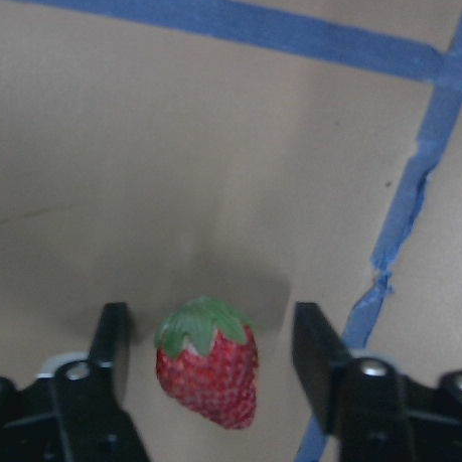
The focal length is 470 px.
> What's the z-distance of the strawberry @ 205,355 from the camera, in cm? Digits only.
12.7
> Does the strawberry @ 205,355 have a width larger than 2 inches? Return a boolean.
False
